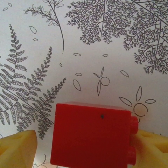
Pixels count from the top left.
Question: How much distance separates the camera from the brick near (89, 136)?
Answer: About 0.072 meters

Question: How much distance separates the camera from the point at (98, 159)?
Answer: About 0.070 meters

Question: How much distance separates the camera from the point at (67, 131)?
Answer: About 0.073 meters

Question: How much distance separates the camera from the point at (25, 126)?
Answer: About 0.105 meters

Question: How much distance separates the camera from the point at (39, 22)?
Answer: About 0.112 meters

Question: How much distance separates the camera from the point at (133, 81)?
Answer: About 0.099 meters

